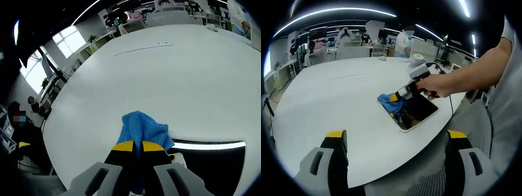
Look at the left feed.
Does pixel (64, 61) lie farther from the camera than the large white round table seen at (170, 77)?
yep

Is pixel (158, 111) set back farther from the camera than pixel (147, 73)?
nope

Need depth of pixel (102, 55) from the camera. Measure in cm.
58.4 cm

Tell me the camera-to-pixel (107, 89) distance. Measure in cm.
26.5 cm

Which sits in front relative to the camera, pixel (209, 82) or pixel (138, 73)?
pixel (209, 82)

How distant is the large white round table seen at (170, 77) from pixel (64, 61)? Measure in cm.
498.7 cm

